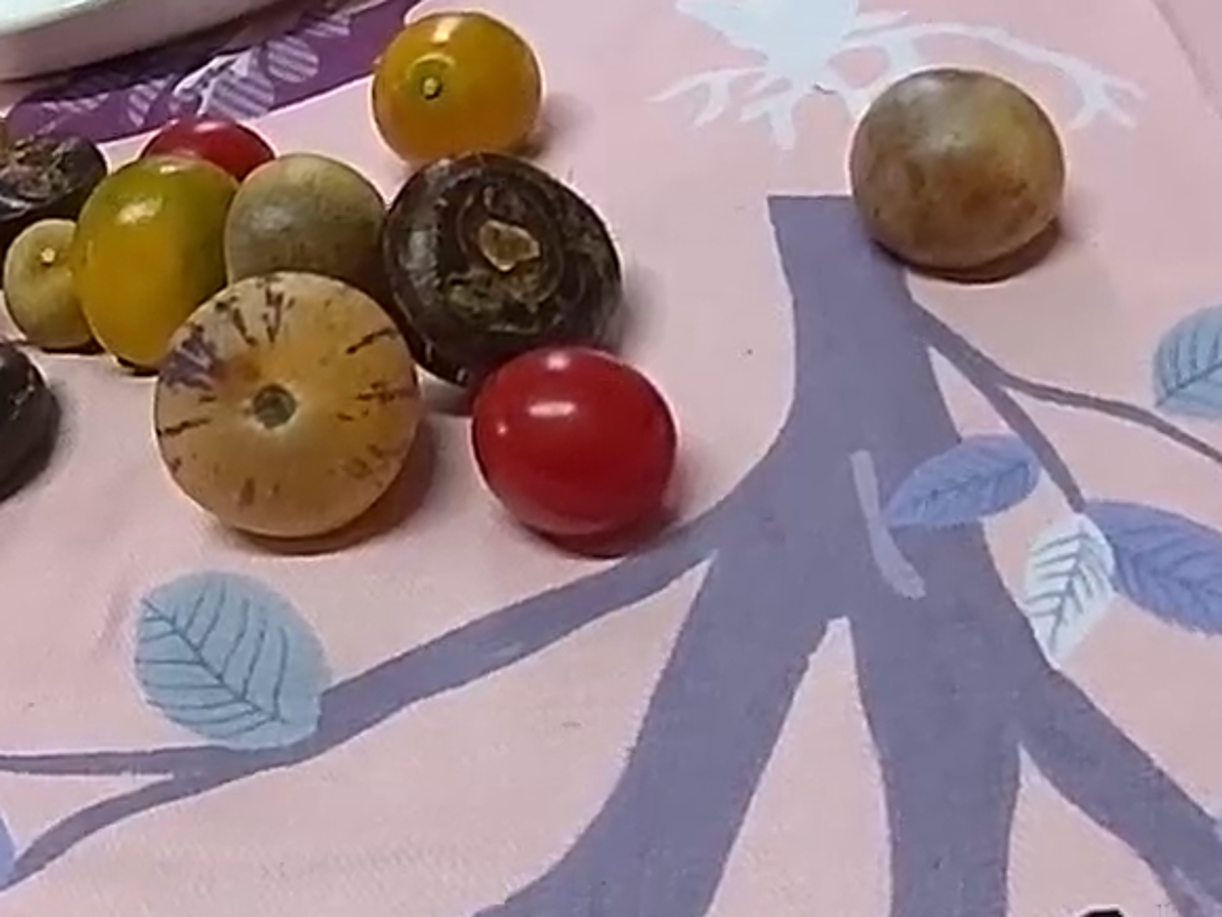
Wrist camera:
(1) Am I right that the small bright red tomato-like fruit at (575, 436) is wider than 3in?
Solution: no
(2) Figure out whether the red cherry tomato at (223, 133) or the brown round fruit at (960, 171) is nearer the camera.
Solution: brown round fruit
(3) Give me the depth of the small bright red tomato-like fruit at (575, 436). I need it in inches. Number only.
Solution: 7.3
